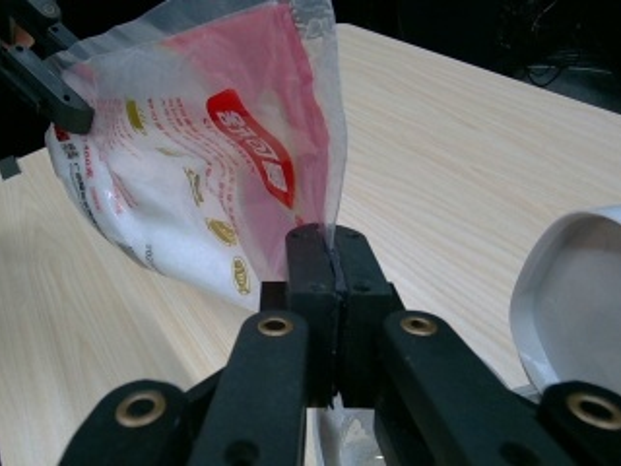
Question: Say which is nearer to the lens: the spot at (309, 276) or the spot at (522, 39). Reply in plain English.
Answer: It looks like the spot at (309, 276) is nearer.

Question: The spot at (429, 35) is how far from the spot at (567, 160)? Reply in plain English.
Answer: Straight line: 130.0 cm.

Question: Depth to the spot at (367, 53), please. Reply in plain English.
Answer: That's 59.3 cm.

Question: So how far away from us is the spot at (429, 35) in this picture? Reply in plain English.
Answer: The spot at (429, 35) sits about 152.2 cm away.

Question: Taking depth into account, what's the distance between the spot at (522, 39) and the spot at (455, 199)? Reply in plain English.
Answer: It comes to 157.0 cm.

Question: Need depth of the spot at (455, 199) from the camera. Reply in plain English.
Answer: The spot at (455, 199) sits about 37.8 cm away.

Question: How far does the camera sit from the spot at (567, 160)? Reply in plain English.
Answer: 40.3 cm, roughly.

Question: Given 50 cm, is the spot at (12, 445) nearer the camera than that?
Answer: yes

